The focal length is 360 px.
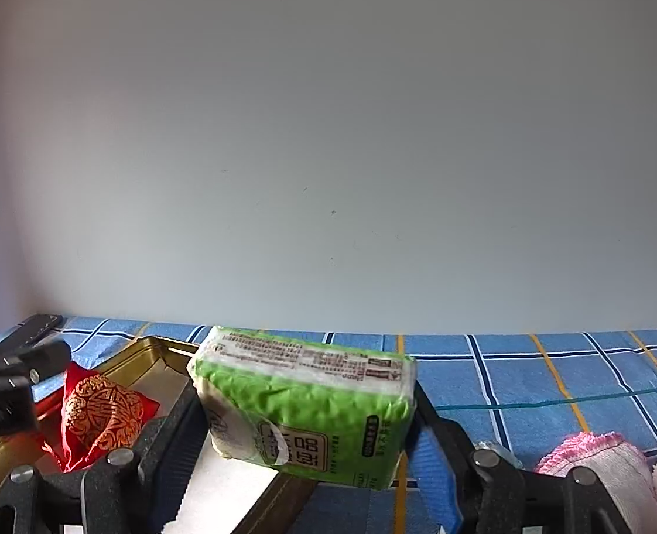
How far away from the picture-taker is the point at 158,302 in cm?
42.7

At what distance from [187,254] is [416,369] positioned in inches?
14.23

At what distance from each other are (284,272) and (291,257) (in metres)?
0.019

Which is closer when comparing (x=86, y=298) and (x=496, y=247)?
(x=496, y=247)

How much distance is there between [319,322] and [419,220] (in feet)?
0.516

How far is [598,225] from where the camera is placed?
317 millimetres

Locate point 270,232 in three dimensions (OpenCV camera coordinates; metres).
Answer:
(-0.061, -0.037, 0.378)

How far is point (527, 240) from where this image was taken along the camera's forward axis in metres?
0.338

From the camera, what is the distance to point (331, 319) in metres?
0.397

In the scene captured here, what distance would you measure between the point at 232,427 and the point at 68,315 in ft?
1.752

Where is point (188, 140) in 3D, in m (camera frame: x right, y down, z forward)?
(-0.151, -0.142, 0.359)

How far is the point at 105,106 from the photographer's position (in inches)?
14.00

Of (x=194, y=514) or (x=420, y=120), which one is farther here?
(x=420, y=120)

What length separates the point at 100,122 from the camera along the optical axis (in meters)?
0.363

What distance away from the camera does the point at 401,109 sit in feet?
1.051

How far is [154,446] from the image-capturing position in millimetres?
69

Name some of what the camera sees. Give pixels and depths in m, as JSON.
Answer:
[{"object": "green tissue pack", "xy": [306, 404], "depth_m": 0.089}]
